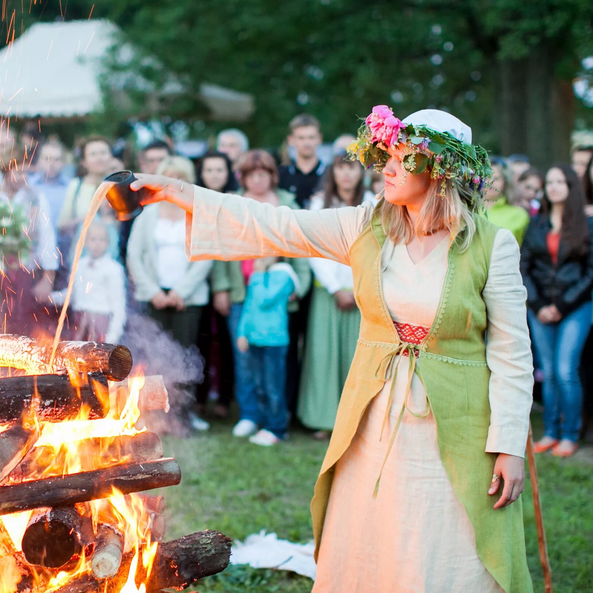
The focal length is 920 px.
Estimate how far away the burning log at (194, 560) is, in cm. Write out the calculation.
Opposite edges: (151, 571), (230, 548)
Real span ~ 32.6 cm
Span in pixels = sqrt((230 - 151)**2 + (571 - 548)**2) = 82 px
Depth = focal length * real span / span in pixels = 920 * 32.6 / 82 = 365.8 cm
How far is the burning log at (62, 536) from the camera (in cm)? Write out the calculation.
Opposite edges: (22, 538), (94, 538)
Real span ~ 25.4 cm
Span in pixels = 94 - 22 = 72 px
Depth = focal length * real span / span in pixels = 920 * 25.4 / 72 = 324.6 cm
